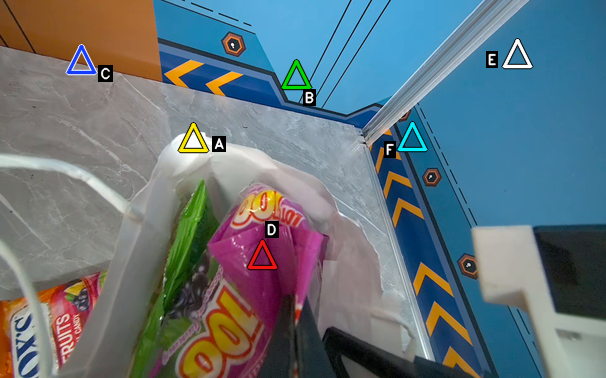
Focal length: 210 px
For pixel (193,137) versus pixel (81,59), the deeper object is pixel (81,59).
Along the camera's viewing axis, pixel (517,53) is 39.4 cm out.
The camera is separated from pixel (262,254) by 9.8 cm.
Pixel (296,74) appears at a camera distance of 50.8 cm.
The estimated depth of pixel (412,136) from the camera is 58.1 cm.
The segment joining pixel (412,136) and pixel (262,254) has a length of 60.8 cm.
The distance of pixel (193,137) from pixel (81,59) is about 48.0 cm.
